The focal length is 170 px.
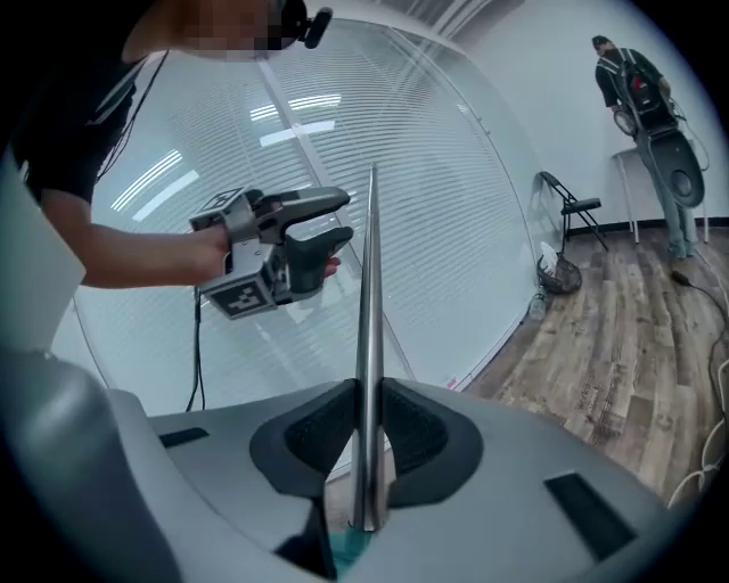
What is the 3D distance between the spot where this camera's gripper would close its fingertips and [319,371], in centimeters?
40.9

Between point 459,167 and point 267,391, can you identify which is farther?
point 459,167

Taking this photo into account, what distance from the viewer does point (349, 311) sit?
0.477 meters

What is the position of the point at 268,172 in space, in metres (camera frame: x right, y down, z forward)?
(-0.277, -0.336, 0.372)

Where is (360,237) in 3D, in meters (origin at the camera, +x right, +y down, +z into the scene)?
(-0.025, -0.162, 0.466)

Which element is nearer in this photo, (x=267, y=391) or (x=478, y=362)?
(x=267, y=391)

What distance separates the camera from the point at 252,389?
390 millimetres

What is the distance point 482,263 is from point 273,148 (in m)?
0.864

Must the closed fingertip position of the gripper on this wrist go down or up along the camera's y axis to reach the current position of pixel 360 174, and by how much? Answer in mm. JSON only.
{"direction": "up", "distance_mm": 416}

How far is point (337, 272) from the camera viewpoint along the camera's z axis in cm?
45.8

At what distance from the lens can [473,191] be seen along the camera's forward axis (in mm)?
631

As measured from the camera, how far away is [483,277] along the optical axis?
665 mm

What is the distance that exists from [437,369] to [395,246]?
18.70 inches

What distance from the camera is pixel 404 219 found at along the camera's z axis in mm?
516

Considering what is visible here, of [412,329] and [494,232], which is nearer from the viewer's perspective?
[412,329]

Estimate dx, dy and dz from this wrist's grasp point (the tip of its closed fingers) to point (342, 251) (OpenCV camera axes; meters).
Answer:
(-0.067, -0.174, 0.351)

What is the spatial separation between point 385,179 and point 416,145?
0.794 feet

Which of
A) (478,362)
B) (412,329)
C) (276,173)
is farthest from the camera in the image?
(478,362)

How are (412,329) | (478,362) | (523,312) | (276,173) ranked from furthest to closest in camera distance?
1. (523,312)
2. (478,362)
3. (412,329)
4. (276,173)

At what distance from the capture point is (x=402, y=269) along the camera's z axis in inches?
20.54

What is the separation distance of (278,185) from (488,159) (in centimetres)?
103.6

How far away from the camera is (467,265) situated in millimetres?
626

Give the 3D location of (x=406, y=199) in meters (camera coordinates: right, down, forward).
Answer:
(0.119, -0.313, 0.514)

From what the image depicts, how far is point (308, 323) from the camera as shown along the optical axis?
17.31 inches

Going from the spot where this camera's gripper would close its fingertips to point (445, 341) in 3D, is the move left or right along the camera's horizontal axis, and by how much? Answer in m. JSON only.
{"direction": "right", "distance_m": 0.294}

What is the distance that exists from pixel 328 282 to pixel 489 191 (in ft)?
2.886

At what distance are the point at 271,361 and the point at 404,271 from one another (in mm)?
464
